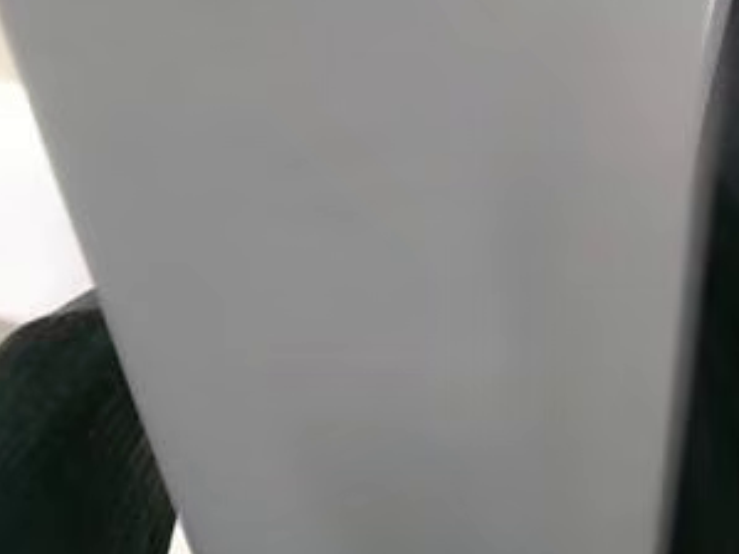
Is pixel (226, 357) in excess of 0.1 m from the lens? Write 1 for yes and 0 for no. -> 0
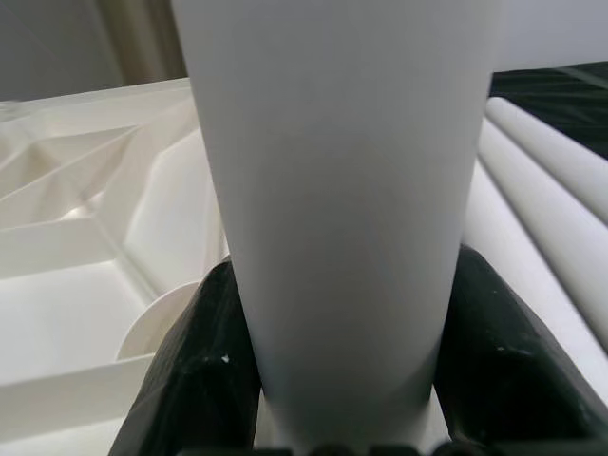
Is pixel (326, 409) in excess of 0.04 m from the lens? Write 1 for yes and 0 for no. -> 1
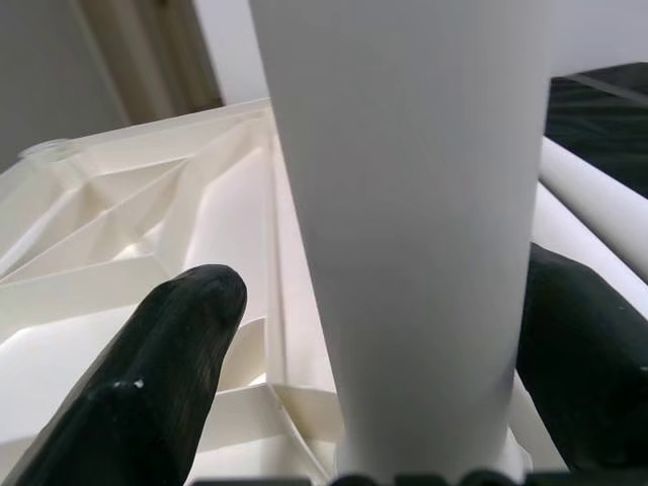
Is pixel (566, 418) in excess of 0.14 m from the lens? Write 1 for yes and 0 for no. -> 0
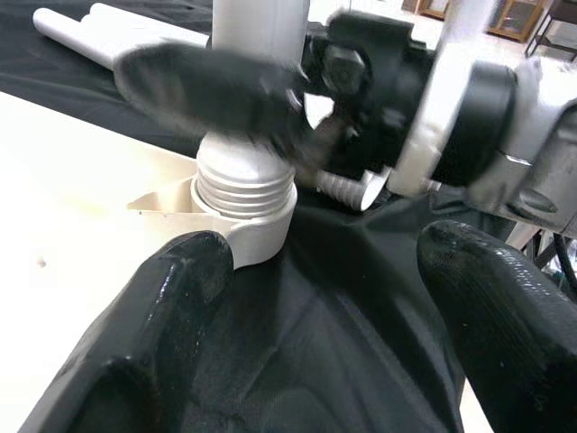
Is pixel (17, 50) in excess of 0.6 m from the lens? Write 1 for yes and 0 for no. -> 0
